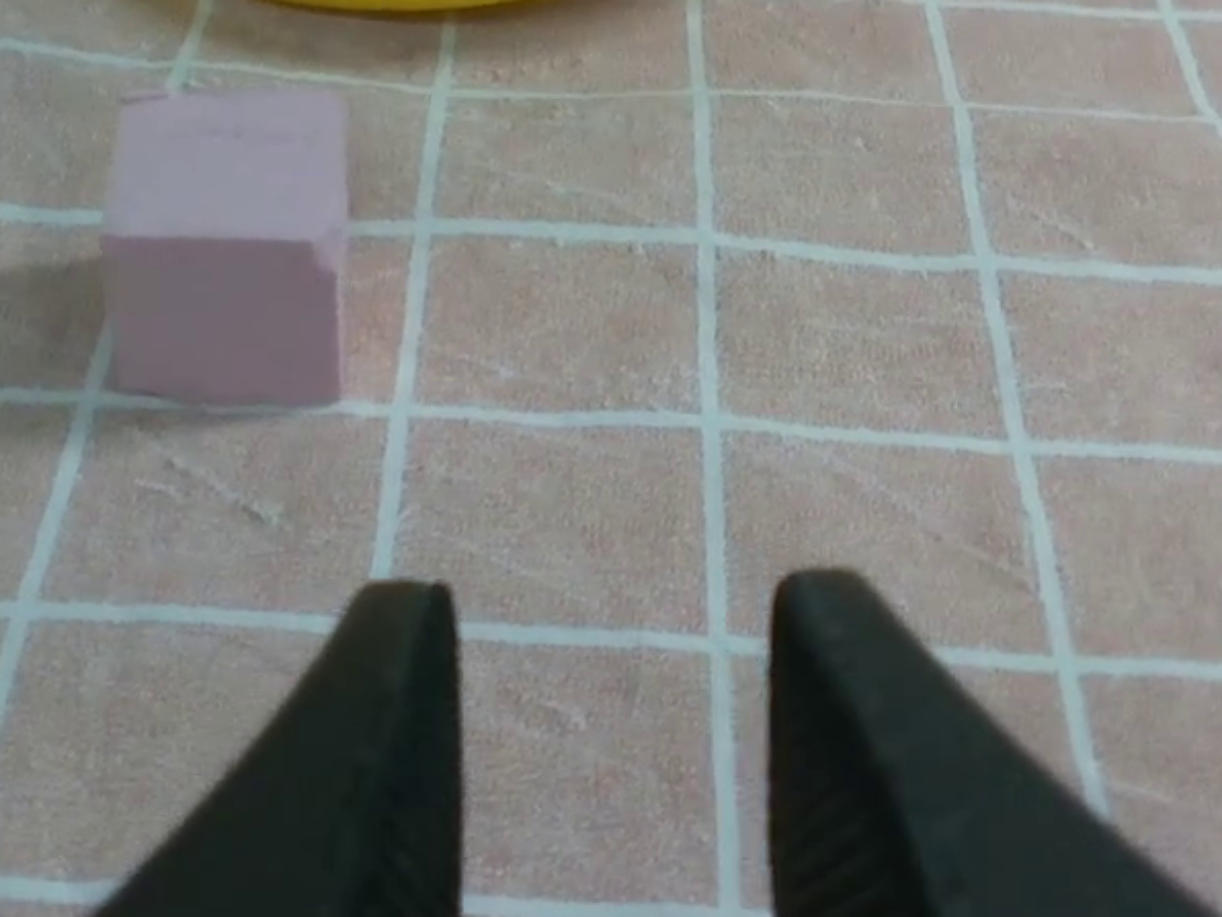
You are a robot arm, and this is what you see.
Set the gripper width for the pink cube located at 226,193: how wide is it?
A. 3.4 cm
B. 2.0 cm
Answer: A.
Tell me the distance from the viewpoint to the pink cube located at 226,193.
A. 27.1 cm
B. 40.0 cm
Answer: A.
